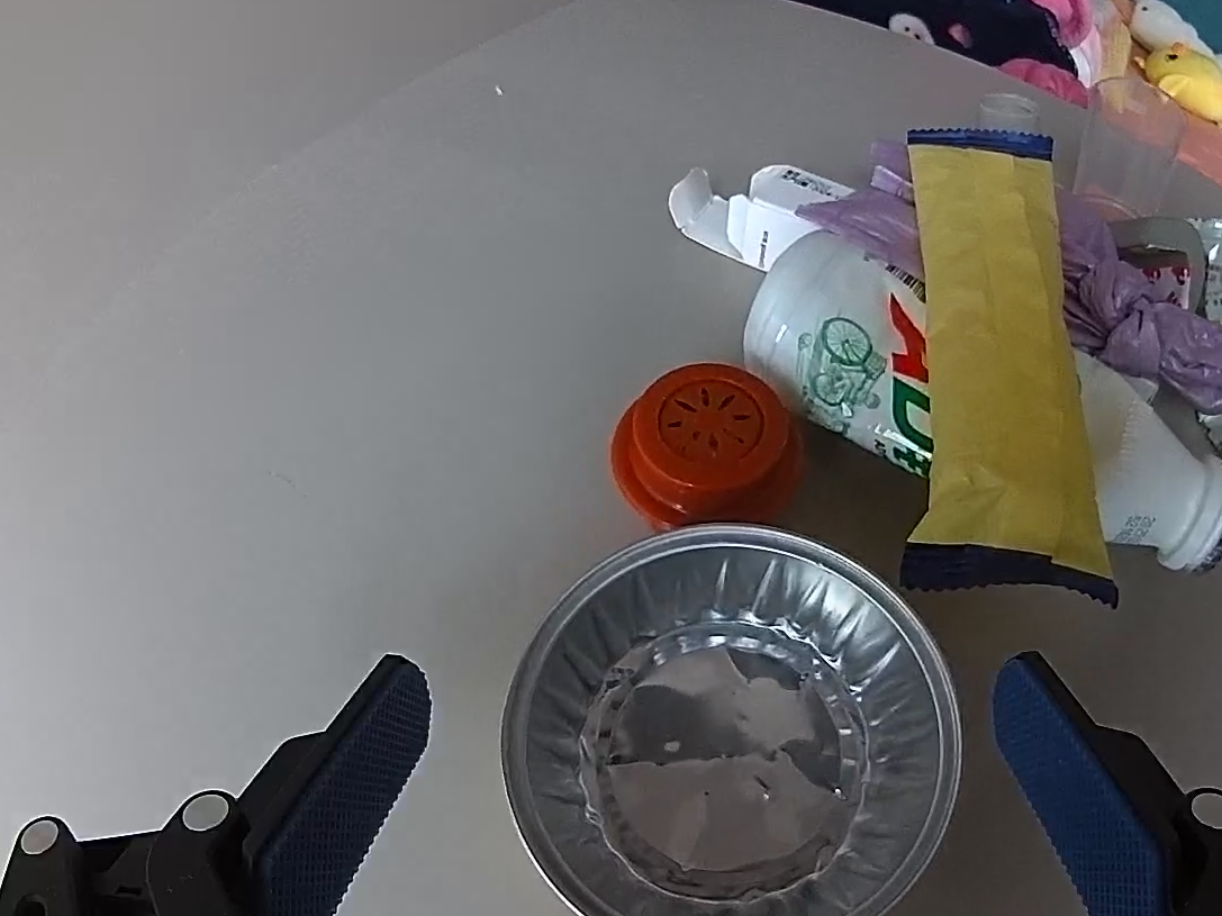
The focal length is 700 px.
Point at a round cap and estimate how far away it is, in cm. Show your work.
Pixel: (709, 446)
Edge pixels: (611, 452), (798, 436)
Size in the image = √((798 − 611)² + (452 − 436)²) = 188 px
True size ≈ 4.1 cm
Depth = focal length × true size ÷ size in the image = 700 × 4.1 ÷ 188 = 15.3 cm
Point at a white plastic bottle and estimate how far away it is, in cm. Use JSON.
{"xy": [834, 329], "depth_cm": 16.2}
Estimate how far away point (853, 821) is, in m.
0.13
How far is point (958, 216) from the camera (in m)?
0.17
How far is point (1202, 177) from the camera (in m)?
0.31
